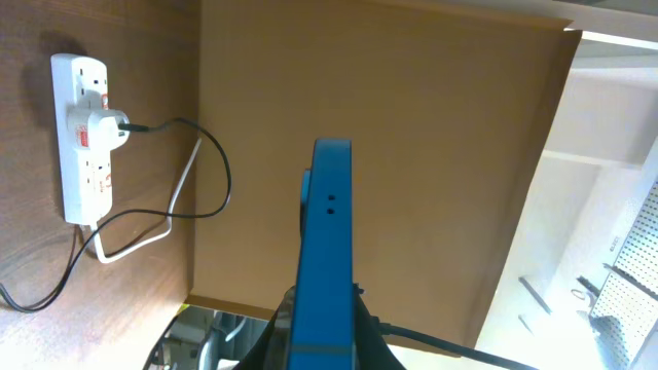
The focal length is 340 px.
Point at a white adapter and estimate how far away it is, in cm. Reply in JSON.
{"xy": [89, 135], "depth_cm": 37.2}
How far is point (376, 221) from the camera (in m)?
0.805
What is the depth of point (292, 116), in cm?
76.6
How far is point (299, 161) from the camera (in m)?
0.791
